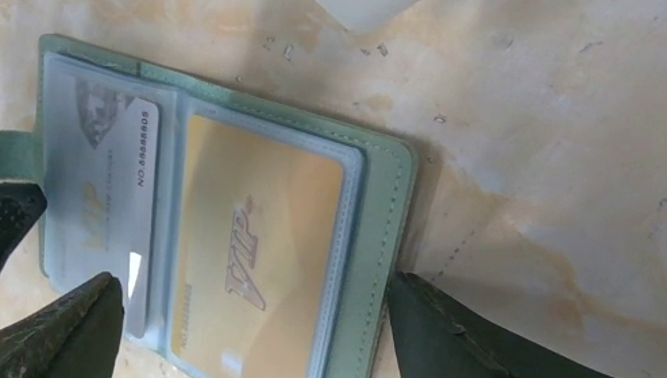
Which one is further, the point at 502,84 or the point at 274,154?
the point at 274,154

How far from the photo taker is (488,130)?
13.7cm

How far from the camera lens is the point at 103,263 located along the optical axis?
209mm

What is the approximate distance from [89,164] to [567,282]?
0.519 ft

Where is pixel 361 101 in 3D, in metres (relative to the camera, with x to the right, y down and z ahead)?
(0.007, -0.022, 0.152)

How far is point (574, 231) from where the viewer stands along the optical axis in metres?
0.131

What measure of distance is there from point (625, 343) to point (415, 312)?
4.4 centimetres

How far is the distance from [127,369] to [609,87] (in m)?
0.199

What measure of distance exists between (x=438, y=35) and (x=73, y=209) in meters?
0.150

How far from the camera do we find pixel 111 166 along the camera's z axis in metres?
0.196

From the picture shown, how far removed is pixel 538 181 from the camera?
13.3cm

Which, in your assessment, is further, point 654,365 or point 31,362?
point 654,365

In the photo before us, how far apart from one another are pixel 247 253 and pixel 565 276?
0.087 metres

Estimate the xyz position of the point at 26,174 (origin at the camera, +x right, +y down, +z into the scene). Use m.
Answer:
(-0.121, -0.006, 0.218)

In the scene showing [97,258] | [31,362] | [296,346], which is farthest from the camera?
[97,258]

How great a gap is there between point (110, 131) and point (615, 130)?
15.1 centimetres

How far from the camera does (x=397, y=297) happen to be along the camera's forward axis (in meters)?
0.147

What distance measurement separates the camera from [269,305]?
0.569 ft

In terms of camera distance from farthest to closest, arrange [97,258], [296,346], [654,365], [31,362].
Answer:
1. [97,258]
2. [296,346]
3. [654,365]
4. [31,362]

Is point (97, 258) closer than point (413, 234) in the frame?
No

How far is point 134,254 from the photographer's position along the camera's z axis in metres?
0.199

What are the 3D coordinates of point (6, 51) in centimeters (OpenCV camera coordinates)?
(-13.8, -5.8, 23.4)

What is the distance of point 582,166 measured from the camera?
0.420 feet
